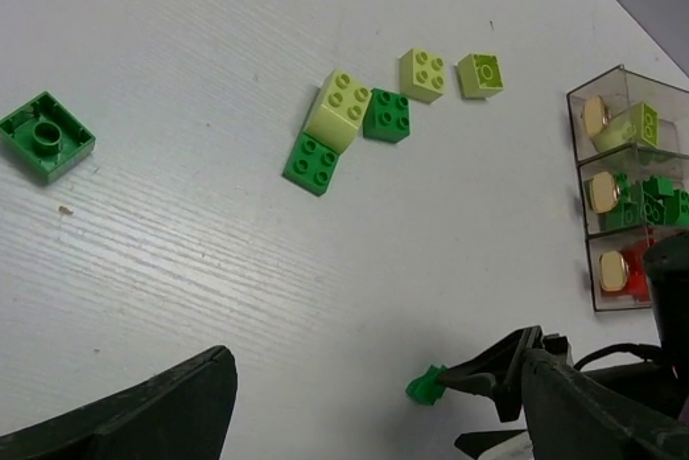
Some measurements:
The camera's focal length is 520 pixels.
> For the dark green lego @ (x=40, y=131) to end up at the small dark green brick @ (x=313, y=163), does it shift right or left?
Right
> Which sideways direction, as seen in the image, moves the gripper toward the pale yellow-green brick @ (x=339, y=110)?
Left
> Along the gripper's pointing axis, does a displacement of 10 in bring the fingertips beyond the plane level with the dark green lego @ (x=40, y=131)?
Yes
